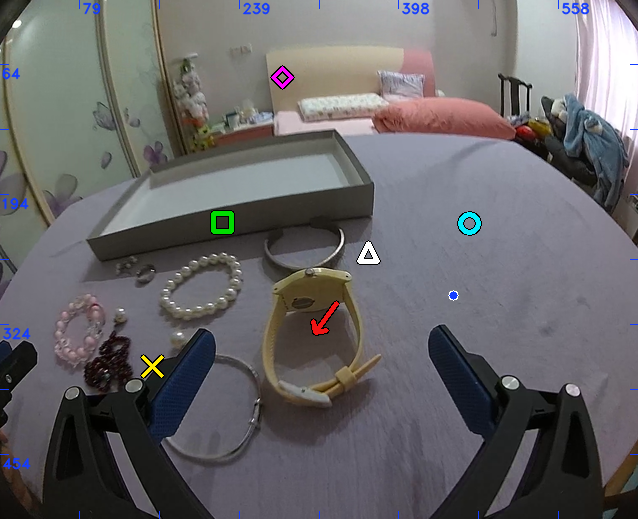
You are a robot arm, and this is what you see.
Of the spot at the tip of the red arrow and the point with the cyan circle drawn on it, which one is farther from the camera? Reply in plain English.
Looks like the point with the cyan circle drawn on it.
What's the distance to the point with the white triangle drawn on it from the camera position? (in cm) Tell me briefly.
About 20.9 centimeters.
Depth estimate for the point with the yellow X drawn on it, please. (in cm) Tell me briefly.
Approximately 14.3 centimeters.
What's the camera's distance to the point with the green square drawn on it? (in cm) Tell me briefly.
22.6 centimeters, roughly.
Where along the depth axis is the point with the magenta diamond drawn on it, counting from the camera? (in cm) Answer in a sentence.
I'd estimate 172.0 centimeters.
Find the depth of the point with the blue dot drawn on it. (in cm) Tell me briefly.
Roughly 16.9 centimeters from the viewpoint.
